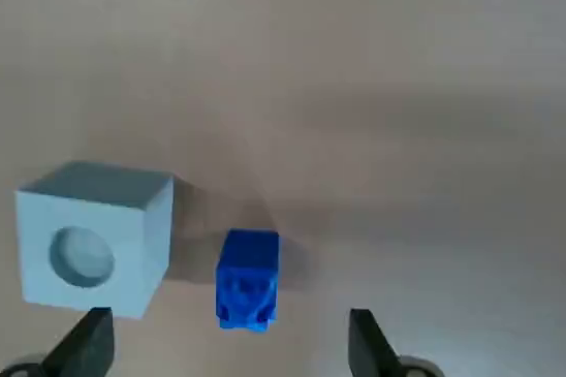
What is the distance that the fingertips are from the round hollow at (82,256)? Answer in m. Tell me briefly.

The gap from the gripper tips to the round hollow at (82,256) is around 0.186 metres.

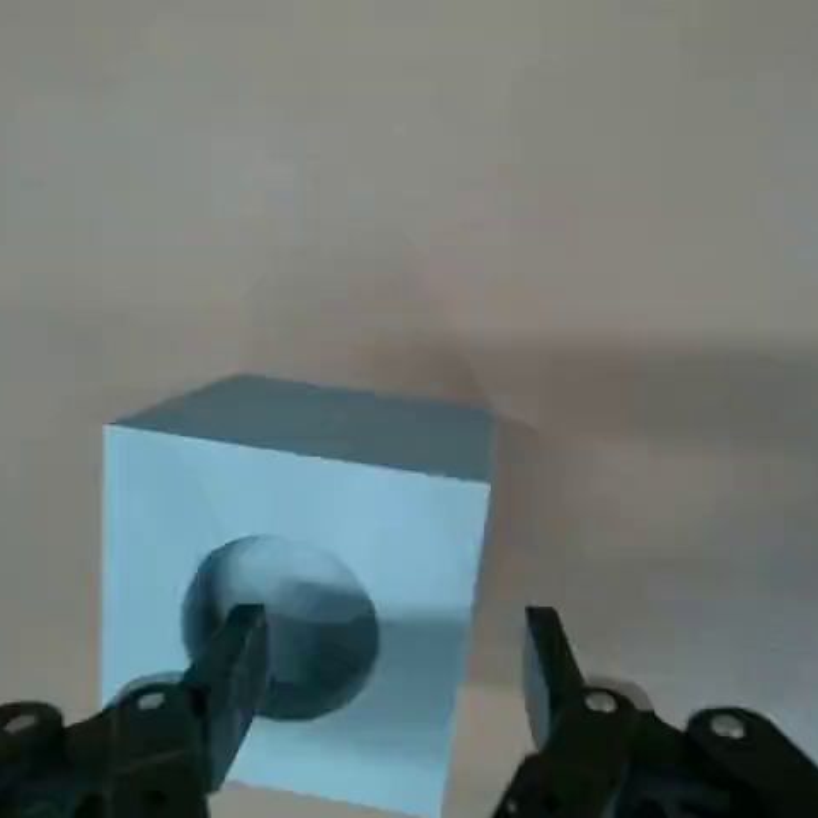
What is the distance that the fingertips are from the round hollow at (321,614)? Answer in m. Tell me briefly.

The gap from the gripper tips to the round hollow at (321,614) is around 0.023 metres.

